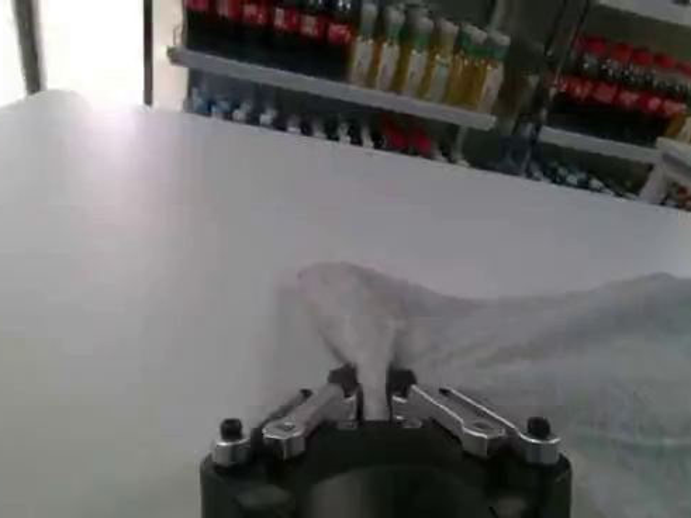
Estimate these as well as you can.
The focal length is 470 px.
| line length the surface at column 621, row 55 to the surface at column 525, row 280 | 126.5 centimeters. |
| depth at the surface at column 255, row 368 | 22.2 centimeters. |
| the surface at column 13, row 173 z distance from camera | 33.1 centimeters. |
